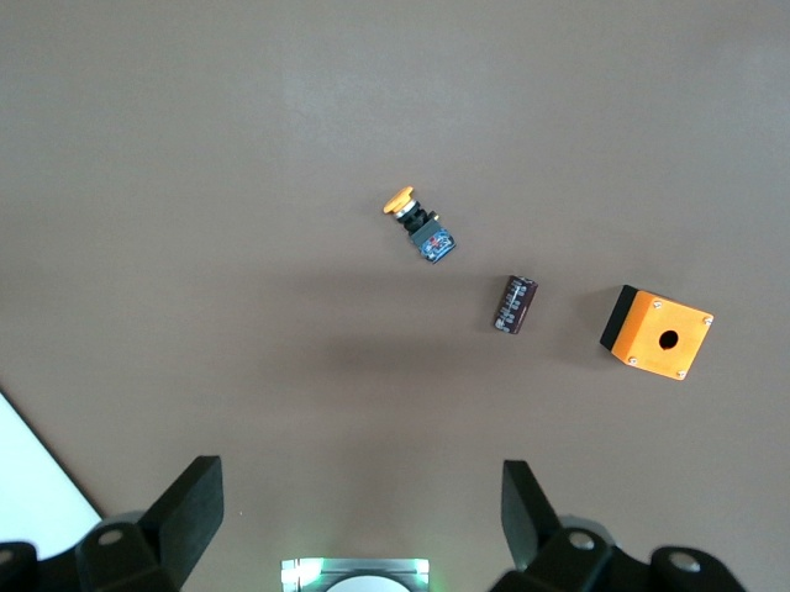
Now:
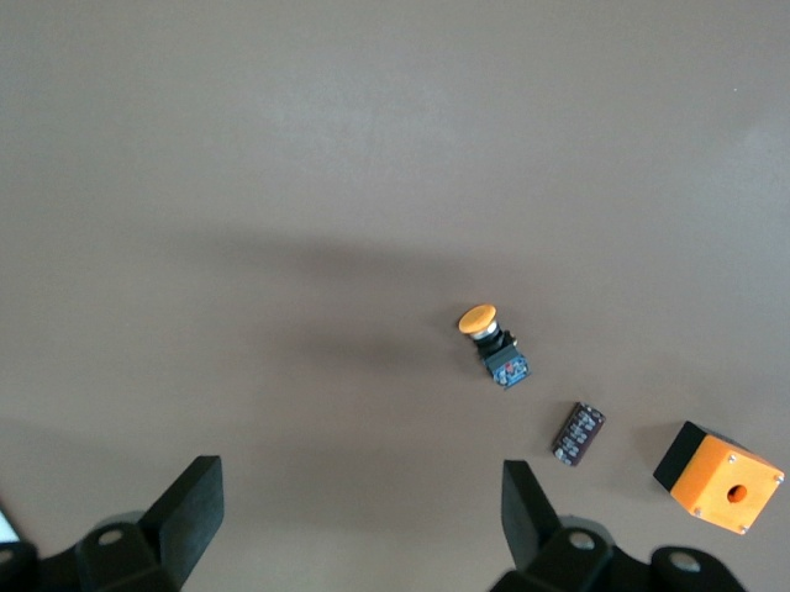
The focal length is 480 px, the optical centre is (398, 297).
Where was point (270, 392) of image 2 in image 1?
[228, 292]
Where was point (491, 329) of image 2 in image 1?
[410, 206]
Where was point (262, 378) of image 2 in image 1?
[219, 279]
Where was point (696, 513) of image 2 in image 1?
[631, 362]
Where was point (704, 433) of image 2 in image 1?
[637, 290]
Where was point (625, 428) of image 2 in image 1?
[563, 297]
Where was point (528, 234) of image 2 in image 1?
[437, 117]
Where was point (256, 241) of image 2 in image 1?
[194, 154]
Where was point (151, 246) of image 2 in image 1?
[107, 170]
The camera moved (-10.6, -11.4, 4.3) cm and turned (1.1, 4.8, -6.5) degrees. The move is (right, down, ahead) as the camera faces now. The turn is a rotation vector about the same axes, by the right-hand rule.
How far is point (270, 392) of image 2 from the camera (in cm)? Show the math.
Same point in image 1: (228, 292)
Lens distortion: small
Corrected for the turn = (228, 292) rotated by (-1.1, -4.8, 6.5) degrees = (183, 279)
Parallax in y = 279 - 392 = -113 px
Pixels from centre = 279 - 297 = -18 px
Depth = (focal length × move down - pixels from centre × move ahead) / parallax = (480 × (-11.4) - (-18) × 4.3) / (-113) = (-5472 - (-77.4)) / (-113) = -5394.6 / (-113) = 47.7 cm
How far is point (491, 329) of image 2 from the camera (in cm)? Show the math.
Same point in image 1: (410, 206)
Lens distortion: small
Corrected for the turn = (410, 206) rotated by (-1.1, -4.8, 6.5) degrees = (380, 215)
Parallax in y = 215 - 329 = -114 px
Pixels from centre = 215 - 297 = -82 px
Depth = (focal length × move down - pixels from centre × move ahead) / parallax = (480 × (-11.4) - (-82) × 4.3) / (-114) = (-5472 - (-352.6)) / (-114) = -5119.4 / (-114) = 44.9 cm
